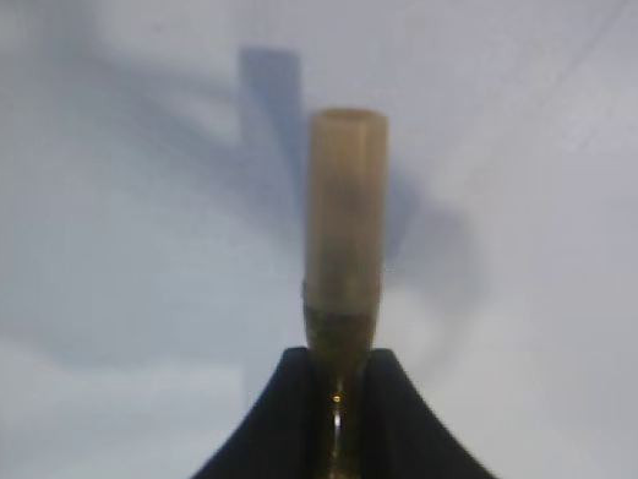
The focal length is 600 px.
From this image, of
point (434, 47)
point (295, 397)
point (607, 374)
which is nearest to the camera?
point (295, 397)

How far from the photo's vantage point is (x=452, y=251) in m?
0.145

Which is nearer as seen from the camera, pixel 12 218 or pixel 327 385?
pixel 327 385

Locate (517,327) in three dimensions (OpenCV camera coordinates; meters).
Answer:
(0.051, 0.022, 0.154)

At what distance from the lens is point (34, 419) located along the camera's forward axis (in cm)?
16.0

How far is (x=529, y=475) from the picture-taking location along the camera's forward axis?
0.173 metres

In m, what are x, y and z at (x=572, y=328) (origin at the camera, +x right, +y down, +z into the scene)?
(0.065, 0.023, 0.154)

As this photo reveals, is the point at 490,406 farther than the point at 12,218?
Yes

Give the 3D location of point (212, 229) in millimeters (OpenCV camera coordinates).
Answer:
(-25, -2, 140)

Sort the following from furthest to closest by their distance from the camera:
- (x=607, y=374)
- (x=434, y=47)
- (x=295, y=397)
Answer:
(x=607, y=374)
(x=434, y=47)
(x=295, y=397)

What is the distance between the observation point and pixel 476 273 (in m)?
0.147

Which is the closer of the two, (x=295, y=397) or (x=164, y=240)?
(x=295, y=397)

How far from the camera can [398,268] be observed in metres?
0.146

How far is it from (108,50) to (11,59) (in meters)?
0.020

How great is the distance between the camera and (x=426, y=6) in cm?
12.2

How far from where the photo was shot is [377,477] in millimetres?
96

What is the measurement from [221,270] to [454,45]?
0.239ft

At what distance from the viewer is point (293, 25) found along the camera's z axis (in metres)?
0.122

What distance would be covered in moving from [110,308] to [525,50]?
111mm

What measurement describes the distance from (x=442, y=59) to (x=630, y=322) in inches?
3.32

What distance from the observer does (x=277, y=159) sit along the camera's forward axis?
0.134m

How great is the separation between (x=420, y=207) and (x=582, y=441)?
0.282 feet

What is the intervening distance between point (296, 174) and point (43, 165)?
55 mm
